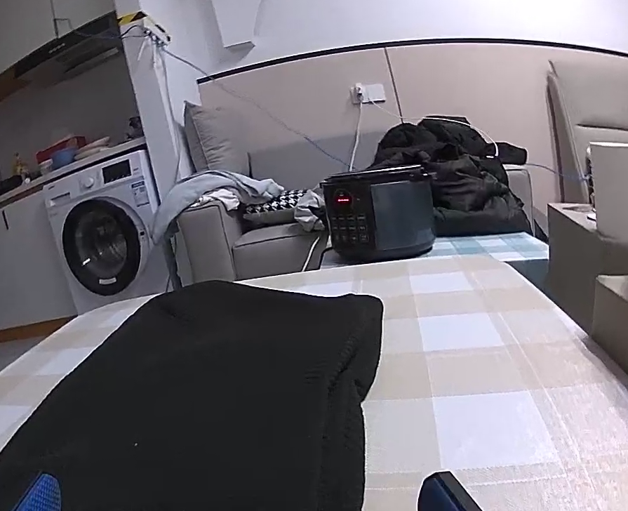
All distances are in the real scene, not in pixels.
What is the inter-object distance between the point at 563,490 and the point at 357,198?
0.91 metres

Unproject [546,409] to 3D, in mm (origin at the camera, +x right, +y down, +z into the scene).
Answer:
(158, 90, 243)

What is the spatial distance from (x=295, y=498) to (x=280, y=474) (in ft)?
0.06

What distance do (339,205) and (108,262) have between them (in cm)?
165.5

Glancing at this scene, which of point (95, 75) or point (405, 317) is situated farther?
point (95, 75)

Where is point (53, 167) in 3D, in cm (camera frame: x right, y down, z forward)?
(-150.9, -61.4, 222.8)

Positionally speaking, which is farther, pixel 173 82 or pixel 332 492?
pixel 173 82

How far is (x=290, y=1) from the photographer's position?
7.811ft

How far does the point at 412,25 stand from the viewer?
7.714 feet

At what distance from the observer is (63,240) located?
7.150 feet

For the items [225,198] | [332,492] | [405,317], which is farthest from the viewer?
[225,198]

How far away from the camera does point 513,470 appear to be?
195 millimetres

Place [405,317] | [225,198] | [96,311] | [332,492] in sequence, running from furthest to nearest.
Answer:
1. [225,198]
2. [96,311]
3. [405,317]
4. [332,492]

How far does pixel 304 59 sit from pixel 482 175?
1465 millimetres

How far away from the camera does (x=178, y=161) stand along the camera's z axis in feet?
7.21

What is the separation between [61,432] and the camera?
0.780 feet

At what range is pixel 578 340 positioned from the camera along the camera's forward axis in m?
0.33

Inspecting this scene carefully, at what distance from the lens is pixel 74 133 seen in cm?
248.6

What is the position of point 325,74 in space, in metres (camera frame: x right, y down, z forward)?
(0.108, -1.086, 2.414)

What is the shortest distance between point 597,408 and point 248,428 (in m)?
0.23

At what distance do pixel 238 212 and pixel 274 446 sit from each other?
6.151 feet

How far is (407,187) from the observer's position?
1092mm

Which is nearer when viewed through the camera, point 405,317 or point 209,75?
point 405,317
